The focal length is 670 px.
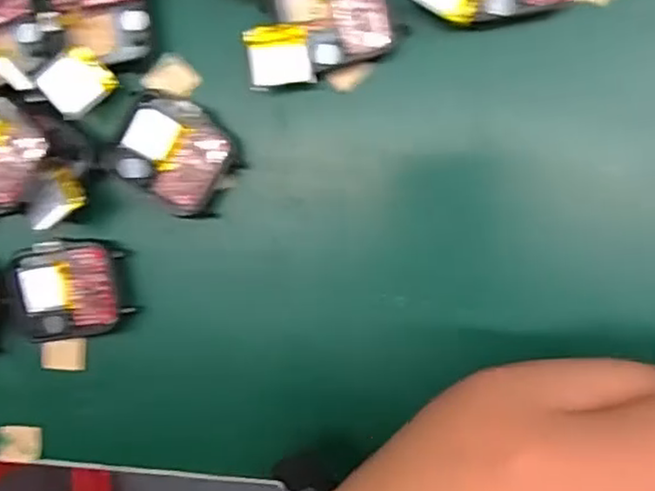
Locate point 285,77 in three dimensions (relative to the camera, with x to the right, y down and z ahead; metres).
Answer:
(-0.015, -0.059, 0.241)

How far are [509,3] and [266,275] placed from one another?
0.13m

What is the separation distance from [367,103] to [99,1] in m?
0.11

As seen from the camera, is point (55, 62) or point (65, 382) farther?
point (65, 382)

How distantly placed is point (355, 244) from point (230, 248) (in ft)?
0.16

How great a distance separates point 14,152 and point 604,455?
0.727ft

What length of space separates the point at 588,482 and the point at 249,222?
0.16 meters

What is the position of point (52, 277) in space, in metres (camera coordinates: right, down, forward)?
(-0.108, 0.013, 0.267)

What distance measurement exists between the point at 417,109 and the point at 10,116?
15.3 cm

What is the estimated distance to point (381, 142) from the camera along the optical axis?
265 mm

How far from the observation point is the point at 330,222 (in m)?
0.27

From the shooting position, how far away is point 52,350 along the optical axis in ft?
0.90

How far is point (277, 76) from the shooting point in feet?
0.79

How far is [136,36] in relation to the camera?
25.6 cm

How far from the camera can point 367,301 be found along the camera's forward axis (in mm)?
274

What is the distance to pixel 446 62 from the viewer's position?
0.26 metres

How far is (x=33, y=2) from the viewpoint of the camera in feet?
0.84

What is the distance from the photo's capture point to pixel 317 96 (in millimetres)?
258

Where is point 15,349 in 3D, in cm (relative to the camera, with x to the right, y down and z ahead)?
(-12.7, 4.3, 27.6)

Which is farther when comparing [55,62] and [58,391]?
[58,391]
